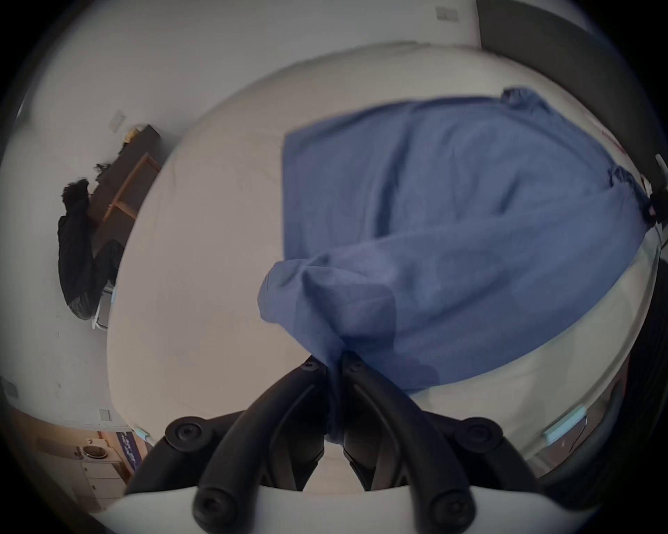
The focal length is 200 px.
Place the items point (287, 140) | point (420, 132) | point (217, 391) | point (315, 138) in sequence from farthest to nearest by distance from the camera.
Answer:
point (287, 140), point (315, 138), point (420, 132), point (217, 391)

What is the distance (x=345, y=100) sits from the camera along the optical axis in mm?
303

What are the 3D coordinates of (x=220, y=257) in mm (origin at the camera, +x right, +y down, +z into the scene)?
(-143, -13, 223)

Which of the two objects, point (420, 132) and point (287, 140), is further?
point (287, 140)

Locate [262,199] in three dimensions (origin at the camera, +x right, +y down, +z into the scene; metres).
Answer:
(-0.094, -0.090, 0.240)

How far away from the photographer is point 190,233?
270mm

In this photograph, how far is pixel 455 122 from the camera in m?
0.195

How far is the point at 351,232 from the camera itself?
185mm

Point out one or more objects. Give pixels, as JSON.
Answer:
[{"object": "dark garment", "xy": [80, 230]}]

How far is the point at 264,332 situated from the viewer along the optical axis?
16.9cm

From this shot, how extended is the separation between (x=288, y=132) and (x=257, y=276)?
278 mm

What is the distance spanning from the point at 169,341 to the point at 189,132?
1.081m

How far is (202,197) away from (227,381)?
316mm

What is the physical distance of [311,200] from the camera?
0.703ft

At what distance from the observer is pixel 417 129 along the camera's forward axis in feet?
0.684

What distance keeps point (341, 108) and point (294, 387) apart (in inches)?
16.26

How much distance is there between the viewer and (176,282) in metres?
0.240

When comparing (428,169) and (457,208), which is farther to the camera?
(428,169)
